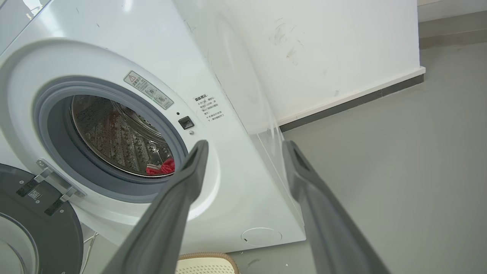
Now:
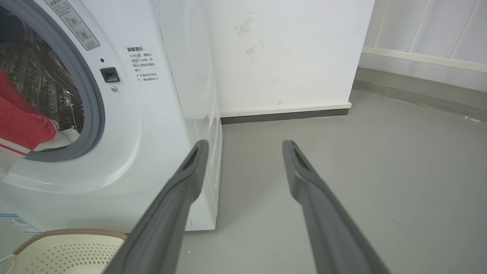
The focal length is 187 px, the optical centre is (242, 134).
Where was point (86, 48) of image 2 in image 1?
[165, 108]
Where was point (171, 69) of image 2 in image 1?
[232, 103]
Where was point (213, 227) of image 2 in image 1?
[304, 238]
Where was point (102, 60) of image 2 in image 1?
[178, 113]
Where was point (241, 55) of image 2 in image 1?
[282, 61]
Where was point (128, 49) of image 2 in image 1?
[196, 99]
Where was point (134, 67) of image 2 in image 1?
[203, 112]
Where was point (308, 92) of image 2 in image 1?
[366, 72]
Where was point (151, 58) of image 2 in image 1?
[214, 100]
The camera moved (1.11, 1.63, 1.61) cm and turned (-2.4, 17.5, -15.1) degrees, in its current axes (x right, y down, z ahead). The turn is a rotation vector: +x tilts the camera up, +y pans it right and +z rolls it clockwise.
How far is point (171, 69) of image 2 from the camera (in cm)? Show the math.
In image 1: (232, 103)
Lens distortion: small
Without the rotation = (232, 103) rotated by (2.4, -17.5, 15.1) degrees = (183, 83)
Parallax in y = 83 - 69 = 14 px
Pixels from centre = 83 - 134 = -51 px
Depth = (focal length * move down - pixels from centre * move ahead) / parallax = (187 * 1.63 - (-51) * 1.61) / 14 = (304.81 - (-82.11)) / 14 = 386.92 / 14 = 27.6 cm
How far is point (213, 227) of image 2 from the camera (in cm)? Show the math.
In image 1: (304, 238)
Lens distortion: small
Without the rotation = (304, 238) rotated by (2.4, -17.5, 15.1) degrees = (218, 230)
Parallax in x = 218 - 213 = 5 px, too small to triangulate
Estimated depth ~ 53.0 cm
